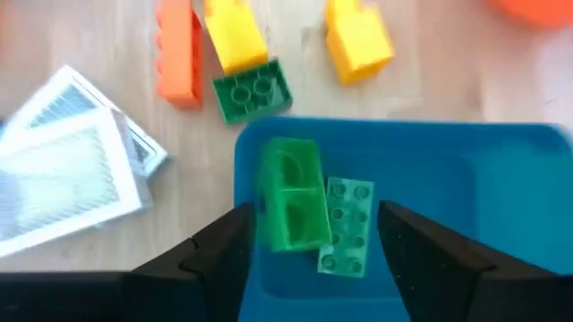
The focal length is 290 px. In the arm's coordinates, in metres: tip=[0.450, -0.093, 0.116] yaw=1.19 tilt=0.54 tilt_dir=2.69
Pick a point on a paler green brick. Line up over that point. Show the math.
Paler green brick: pixel (345, 236)
Where the gripper would land: (300, 213)
Gap right in the image: about 0.031 m
Gap up in the image: about -0.015 m
Image right, in the arm's axes = (cos(yaw), sin(yaw)) = (cos(1.19), sin(1.19)) = (0.372, 0.928)
Image up, in the arm's axes = (-sin(yaw), cos(yaw)) = (-0.928, 0.372)
Move = gap right * image right + gap up * image up = 0.031 * (0.372, 0.928) + (-0.015) * (-0.928, 0.372) = (0.025, 0.023) m
Target = tip + move = (0.450, -0.093) + (0.025, 0.023) = (0.475, -0.070) m
Distance to move = sqrt(0.025^2 + 0.023^2) = 0.034 m
Lined up to begin with (within 0.02 m)? 0.034 >= 0.02, so no
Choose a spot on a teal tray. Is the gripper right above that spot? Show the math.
Teal tray: pixel (501, 206)
Where the gripper would land: (300, 213)
Gap right in the image: about 0.141 m
Gap up in the image: about 0.006 m
Image right, in the arm's axes = (cos(yaw), sin(yaw)) = (cos(1.19), sin(1.19)) = (0.372, 0.928)
Image up, in the arm's axes = (-sin(yaw), cos(yaw)) = (-0.928, 0.372)
Move = gap right * image right + gap up * image up = 0.141 * (0.372, 0.928) + 0.006 * (-0.928, 0.372) = (0.047, 0.133) m
Target = tip + move = (0.450, -0.093) + (0.047, 0.133) = (0.497, 0.040) m
Distance to move = sqrt(0.047^2 + 0.133^2) = 0.141 m
Lined up (within 0.02 m)? 0.141 >= 0.02, so no
